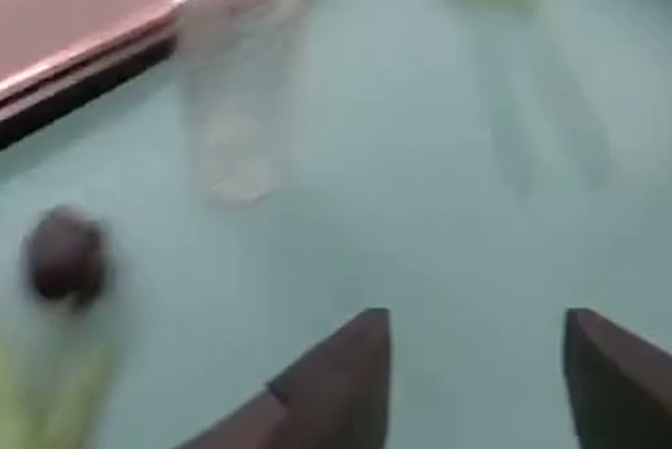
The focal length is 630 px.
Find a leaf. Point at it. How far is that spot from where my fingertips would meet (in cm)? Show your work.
Where the fingertips would meet: at (485, 342), depth ≈ 11.0 cm
Leaf: at (70, 419), depth ≈ 26.0 cm
Ahead = object depth − fingertip depth = 26.0 − 11.0 = 15.0 cm
Right of the fingertips ≈ -16.0 cm
Down from the fingertips ≈ 5.9 cm
Straight-line distance = √(ahead² + right² + down²) = √(15.0² + (-16.0)² + 5.9²) = 22.7 cm
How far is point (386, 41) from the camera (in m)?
0.448
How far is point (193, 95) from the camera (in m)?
0.299
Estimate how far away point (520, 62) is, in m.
0.468
